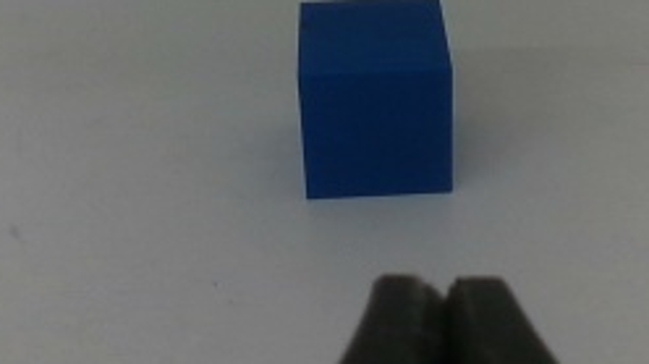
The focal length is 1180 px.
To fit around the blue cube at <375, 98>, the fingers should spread 4.9 cm.
